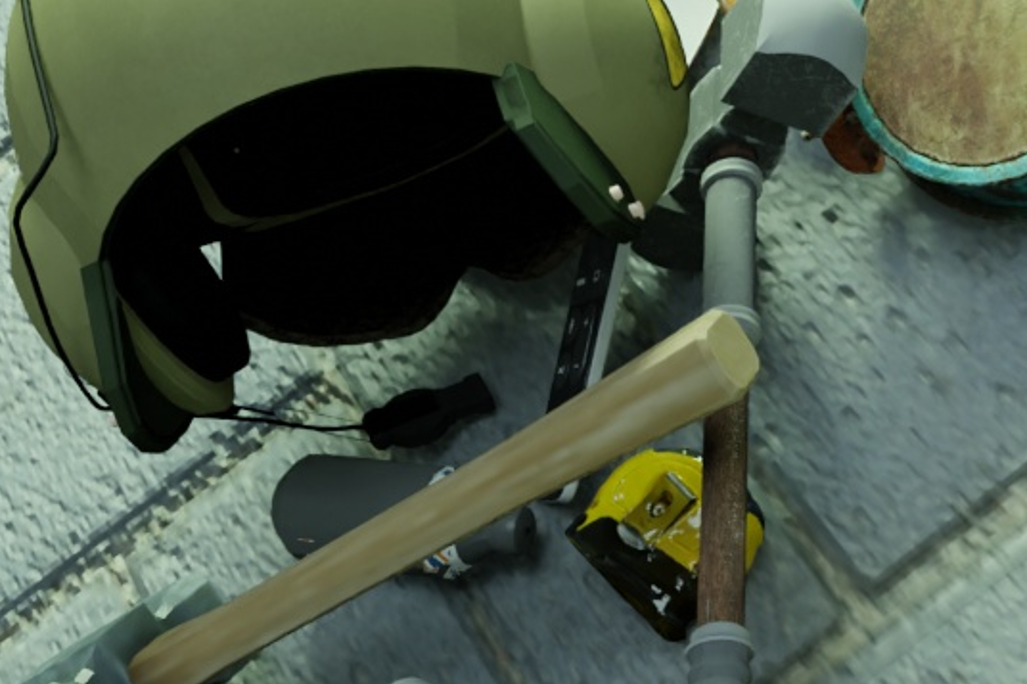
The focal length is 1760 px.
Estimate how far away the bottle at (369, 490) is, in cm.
71.0
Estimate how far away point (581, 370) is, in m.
0.71
